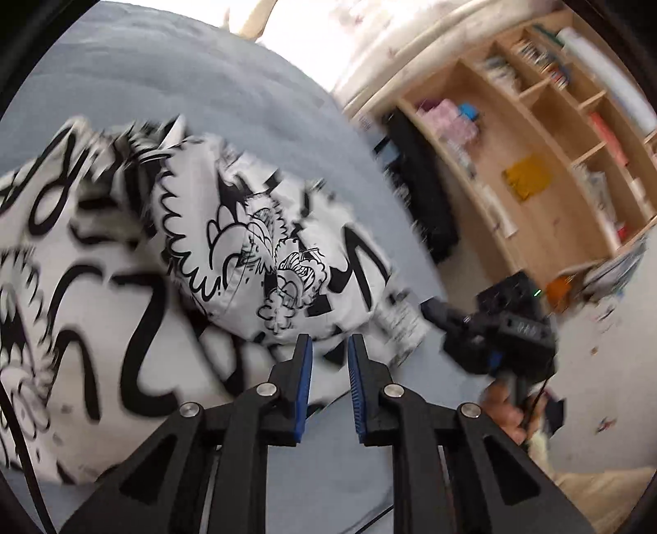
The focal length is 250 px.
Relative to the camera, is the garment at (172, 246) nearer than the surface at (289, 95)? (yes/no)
yes
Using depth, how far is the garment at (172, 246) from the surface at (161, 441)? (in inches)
4.7
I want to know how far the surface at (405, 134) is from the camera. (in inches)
40.3
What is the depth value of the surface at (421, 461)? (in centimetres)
4.6
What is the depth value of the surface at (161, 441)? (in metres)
0.047
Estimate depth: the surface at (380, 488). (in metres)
0.195
